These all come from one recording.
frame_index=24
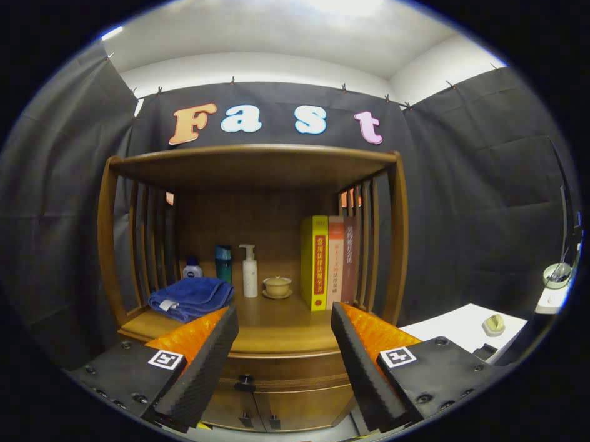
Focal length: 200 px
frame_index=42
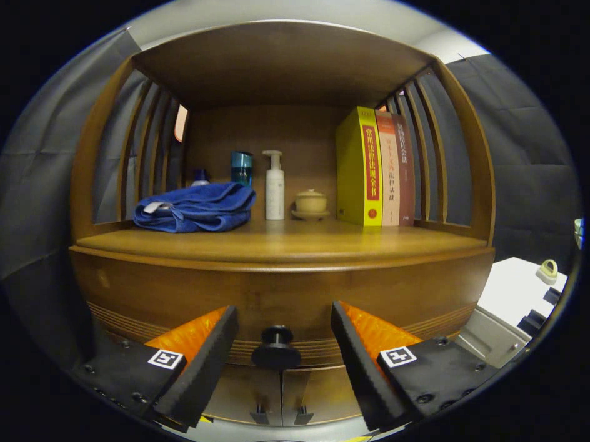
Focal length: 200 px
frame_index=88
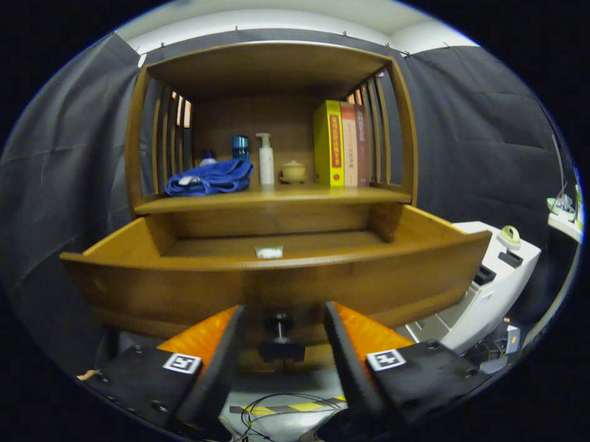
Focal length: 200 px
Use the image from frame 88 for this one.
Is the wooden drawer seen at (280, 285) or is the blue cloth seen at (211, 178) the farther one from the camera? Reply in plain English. Of the wooden drawer seen at (280, 285) and the blue cloth seen at (211, 178), the one farther from the camera is the blue cloth.
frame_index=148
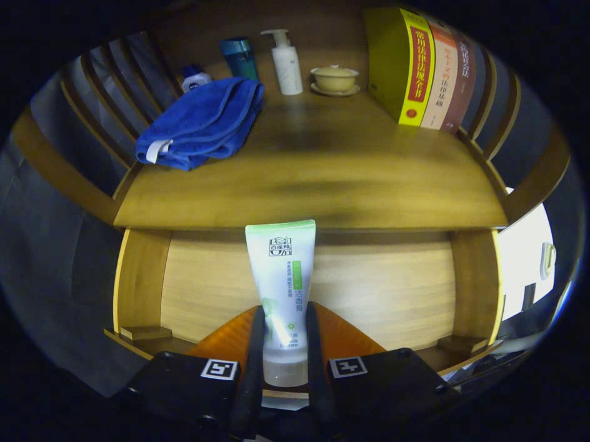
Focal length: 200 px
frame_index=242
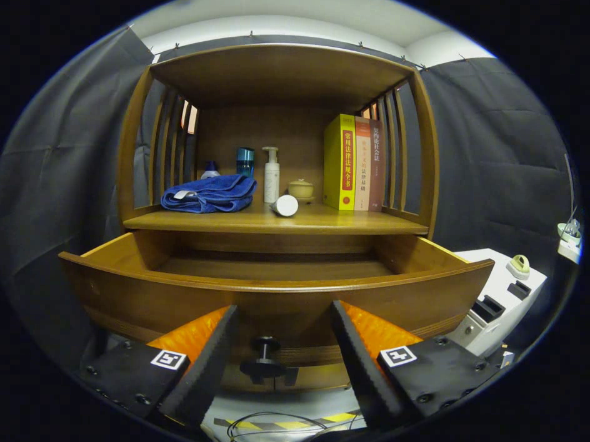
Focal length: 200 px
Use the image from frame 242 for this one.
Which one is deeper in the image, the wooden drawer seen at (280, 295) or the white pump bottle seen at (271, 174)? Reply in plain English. Of the white pump bottle seen at (271, 174) and the wooden drawer seen at (280, 295), the one with the larger depth is the white pump bottle.
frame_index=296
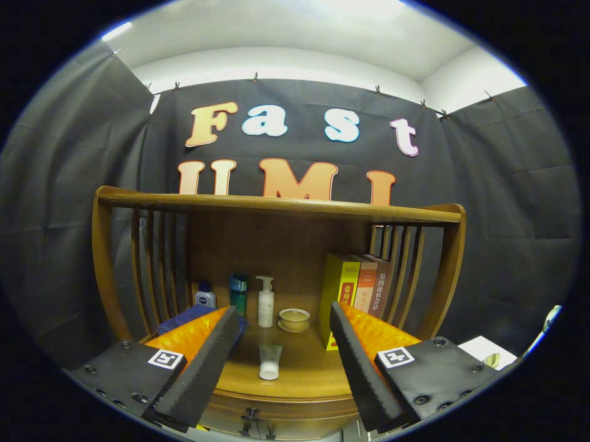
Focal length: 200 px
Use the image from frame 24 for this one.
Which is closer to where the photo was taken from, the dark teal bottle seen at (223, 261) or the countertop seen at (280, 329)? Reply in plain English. Checking the dark teal bottle seen at (223, 261) against the countertop seen at (280, 329), the one with less depth is the countertop.
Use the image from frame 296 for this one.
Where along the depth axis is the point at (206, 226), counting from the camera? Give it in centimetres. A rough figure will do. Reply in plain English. The estimated depth of the point at (206, 226) from the camera is 56 centimeters.
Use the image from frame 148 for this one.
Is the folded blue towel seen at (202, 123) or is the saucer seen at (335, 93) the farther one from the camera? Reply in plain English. Of the folded blue towel seen at (202, 123) and the saucer seen at (335, 93), the one farther from the camera is the saucer.
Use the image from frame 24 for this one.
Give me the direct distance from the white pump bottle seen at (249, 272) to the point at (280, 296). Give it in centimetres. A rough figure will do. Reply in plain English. distance from the white pump bottle seen at (249, 272) to the point at (280, 296) is roughly 12 centimeters
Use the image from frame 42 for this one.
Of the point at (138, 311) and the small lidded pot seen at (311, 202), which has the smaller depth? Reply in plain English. Of the point at (138, 311) and the small lidded pot seen at (311, 202), the shallower in depth is the point at (138, 311).
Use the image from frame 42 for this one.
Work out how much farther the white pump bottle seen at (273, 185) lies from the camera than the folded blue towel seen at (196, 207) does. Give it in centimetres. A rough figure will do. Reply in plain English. The front-to-back separation from the folded blue towel seen at (196, 207) back to the white pump bottle seen at (273, 185) is 21 centimeters.
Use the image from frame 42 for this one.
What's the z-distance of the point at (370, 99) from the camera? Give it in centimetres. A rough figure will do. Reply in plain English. The image puts the point at (370, 99) at a depth of 44 centimeters.
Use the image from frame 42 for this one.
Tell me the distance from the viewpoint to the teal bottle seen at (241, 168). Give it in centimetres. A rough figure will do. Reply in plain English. The z-distance from the camera to the teal bottle seen at (241, 168) is 45 centimeters.
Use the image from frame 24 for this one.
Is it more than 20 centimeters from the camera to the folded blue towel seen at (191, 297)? Yes.
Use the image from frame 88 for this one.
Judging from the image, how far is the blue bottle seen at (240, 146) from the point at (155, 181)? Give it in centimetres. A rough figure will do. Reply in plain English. Between the blue bottle seen at (240, 146) and the point at (155, 181), the distance is 29 centimeters.
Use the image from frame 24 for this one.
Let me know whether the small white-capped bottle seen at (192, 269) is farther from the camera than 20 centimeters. Yes.
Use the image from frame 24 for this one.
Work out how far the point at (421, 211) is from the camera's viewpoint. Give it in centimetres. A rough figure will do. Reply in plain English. Judging by eye, the point at (421, 211) is 126 centimeters from the camera.
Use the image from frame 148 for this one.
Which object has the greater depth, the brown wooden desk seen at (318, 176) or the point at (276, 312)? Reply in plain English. Of the brown wooden desk seen at (318, 176) and the point at (276, 312), the one sitting further away is the brown wooden desk seen at (318, 176).
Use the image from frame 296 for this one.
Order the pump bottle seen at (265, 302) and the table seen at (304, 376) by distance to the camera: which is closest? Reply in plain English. Of the pump bottle seen at (265, 302) and the table seen at (304, 376), the shallower in depth is the table.
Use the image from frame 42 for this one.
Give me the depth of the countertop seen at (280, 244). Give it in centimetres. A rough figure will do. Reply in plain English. The camera sees the countertop seen at (280, 244) at a depth of 21 centimeters.
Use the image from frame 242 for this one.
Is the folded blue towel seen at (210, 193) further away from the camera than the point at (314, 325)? Yes.
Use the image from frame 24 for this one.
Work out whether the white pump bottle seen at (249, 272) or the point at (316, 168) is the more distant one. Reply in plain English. Of the white pump bottle seen at (249, 272) and the point at (316, 168), the camera is farther from the white pump bottle seen at (249, 272).
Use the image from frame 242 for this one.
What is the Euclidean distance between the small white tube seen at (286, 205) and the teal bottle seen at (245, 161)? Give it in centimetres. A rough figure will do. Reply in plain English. The small white tube seen at (286, 205) and the teal bottle seen at (245, 161) sit about 28 centimeters from each other.
